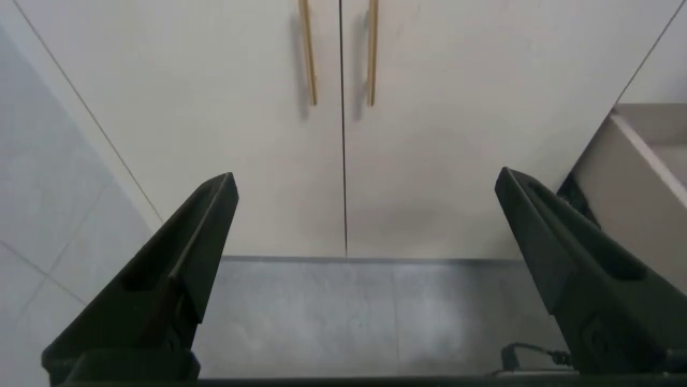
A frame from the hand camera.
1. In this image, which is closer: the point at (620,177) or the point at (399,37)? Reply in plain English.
The point at (399,37) is in front.
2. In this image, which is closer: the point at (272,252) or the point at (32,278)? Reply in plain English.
The point at (32,278) is in front.
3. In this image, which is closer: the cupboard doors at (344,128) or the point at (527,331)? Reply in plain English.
The cupboard doors at (344,128) is in front.
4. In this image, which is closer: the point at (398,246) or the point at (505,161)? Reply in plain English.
The point at (505,161) is in front.
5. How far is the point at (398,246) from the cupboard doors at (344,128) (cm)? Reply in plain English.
It's about 34.9 cm.
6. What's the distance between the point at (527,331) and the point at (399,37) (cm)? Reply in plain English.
Roughly 71.4 cm.
